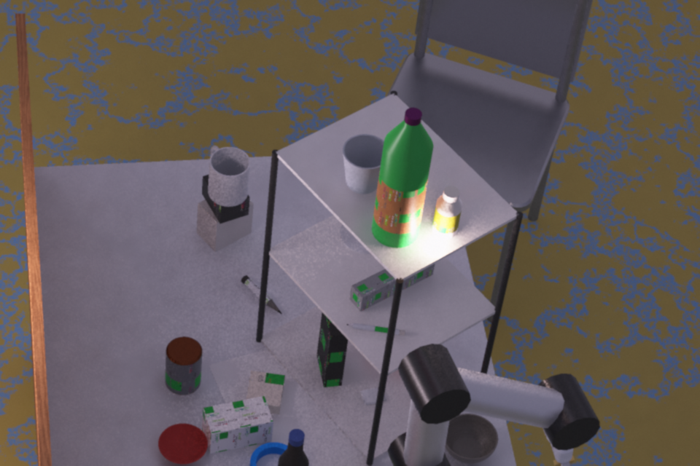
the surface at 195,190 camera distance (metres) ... 4.64
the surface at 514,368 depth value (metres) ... 5.25
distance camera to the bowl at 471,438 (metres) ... 4.25
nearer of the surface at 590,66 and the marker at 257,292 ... marker at 257,292
